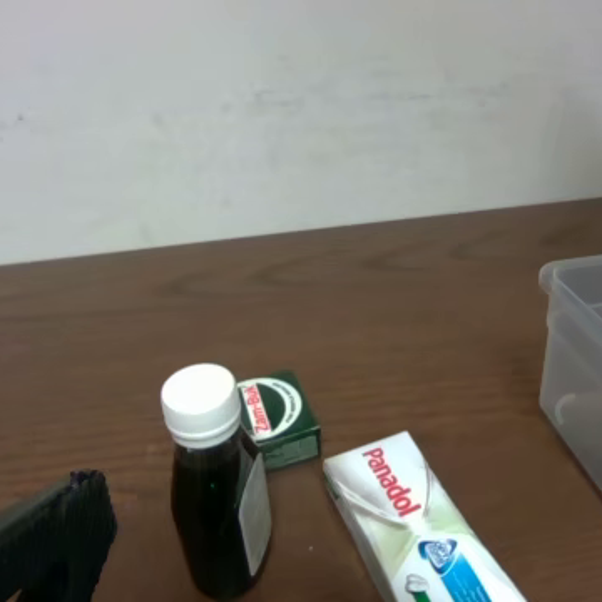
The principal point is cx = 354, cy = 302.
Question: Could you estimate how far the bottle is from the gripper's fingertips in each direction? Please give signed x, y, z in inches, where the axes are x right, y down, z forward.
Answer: (-2.1, 1.9, 4.9)

